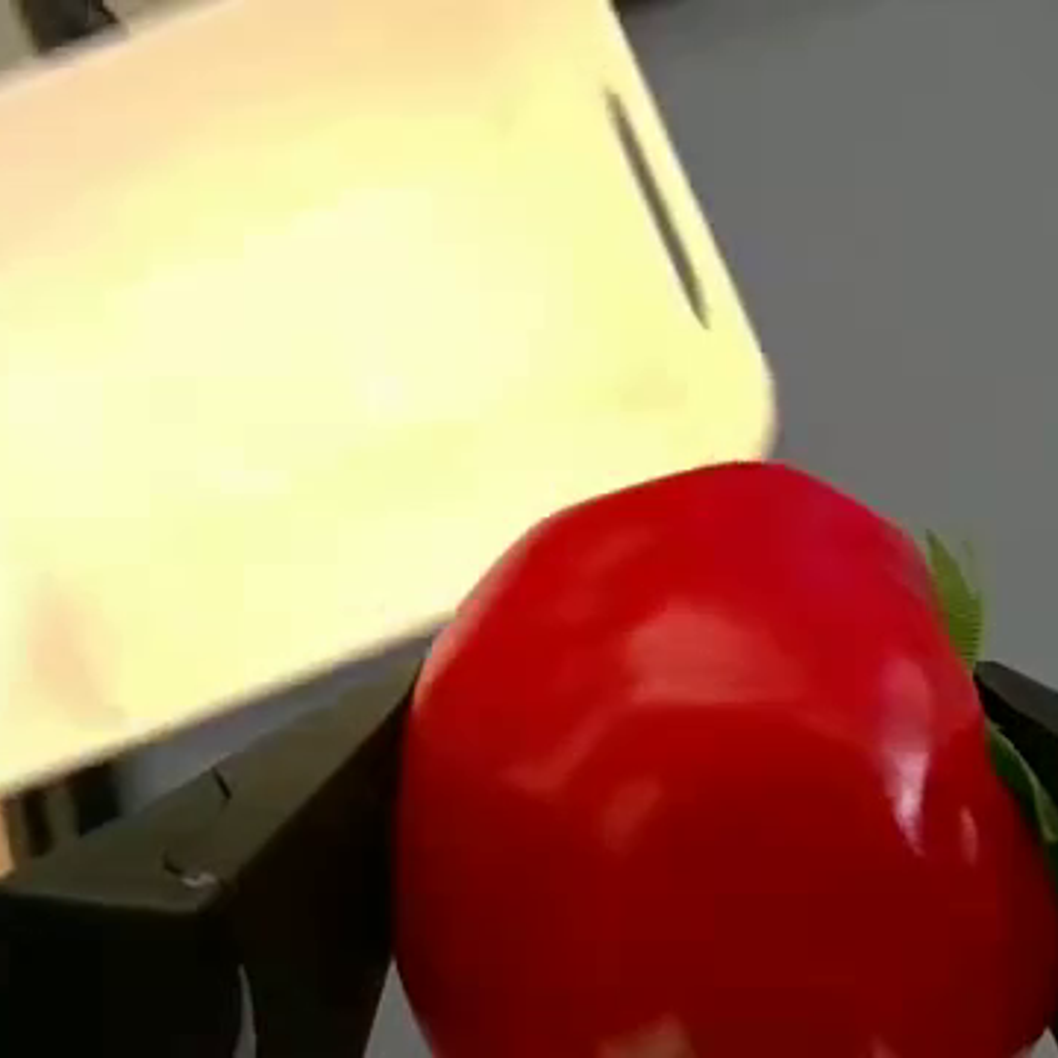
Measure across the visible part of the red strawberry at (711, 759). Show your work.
Actual size ≈ 5.2 cm
Edges: (404, 759), (994, 759)
Size in the image = 994 - 404 = 590 px
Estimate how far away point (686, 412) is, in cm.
26.0
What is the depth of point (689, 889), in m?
0.074
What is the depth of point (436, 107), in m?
0.257
